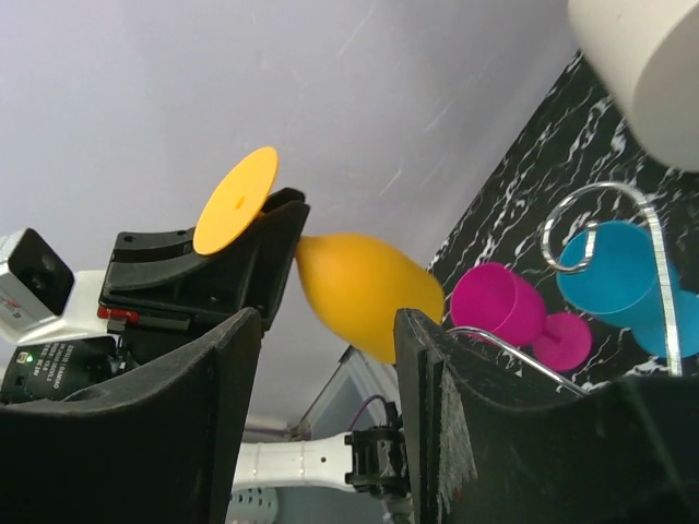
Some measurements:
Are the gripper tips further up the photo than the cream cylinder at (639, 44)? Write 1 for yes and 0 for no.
0.
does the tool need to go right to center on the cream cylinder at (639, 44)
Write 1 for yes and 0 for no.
1
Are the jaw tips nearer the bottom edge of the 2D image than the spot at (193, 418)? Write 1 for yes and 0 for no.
0.
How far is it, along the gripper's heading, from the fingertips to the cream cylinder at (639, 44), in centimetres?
Approx. 26.8 centimetres.
